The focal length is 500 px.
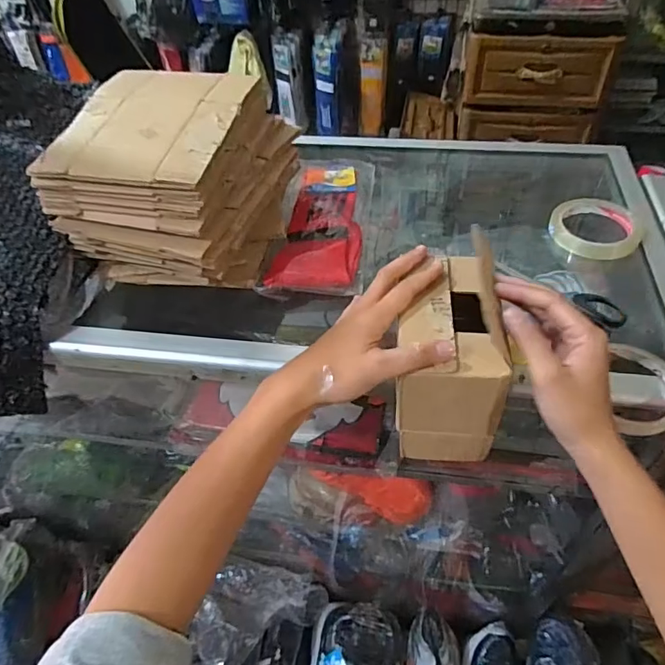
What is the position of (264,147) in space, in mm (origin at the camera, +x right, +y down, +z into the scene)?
(-71, -198, 537)

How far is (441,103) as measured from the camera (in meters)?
1.863

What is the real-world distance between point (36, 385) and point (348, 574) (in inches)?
30.27

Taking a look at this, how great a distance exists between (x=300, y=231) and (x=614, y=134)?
1.558 m

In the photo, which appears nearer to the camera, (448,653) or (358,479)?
(358,479)

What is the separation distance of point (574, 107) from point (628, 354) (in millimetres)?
1321

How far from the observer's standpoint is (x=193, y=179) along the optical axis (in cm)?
43.3

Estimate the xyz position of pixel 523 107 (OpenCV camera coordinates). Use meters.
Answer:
(0.594, -0.693, 1.498)

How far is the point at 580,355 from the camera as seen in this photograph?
334mm

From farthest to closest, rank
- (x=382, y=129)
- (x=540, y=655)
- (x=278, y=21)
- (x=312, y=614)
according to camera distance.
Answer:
(x=382, y=129), (x=278, y=21), (x=312, y=614), (x=540, y=655)

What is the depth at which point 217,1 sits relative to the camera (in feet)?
5.342

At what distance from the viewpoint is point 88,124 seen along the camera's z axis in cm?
48.4

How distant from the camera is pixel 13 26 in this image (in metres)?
1.906

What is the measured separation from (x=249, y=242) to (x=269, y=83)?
155.9 cm

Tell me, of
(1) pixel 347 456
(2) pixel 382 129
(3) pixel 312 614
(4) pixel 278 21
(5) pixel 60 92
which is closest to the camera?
(1) pixel 347 456

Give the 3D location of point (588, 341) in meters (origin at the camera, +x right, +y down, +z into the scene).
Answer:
(0.177, 0.006, 0.333)

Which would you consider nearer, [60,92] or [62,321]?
[62,321]

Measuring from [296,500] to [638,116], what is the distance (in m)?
1.662

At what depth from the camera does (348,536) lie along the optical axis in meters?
1.083

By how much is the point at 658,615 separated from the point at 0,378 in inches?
23.18

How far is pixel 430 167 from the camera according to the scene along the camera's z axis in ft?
6.603

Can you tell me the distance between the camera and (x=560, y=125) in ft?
4.986

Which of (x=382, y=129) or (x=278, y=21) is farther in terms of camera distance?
(x=382, y=129)
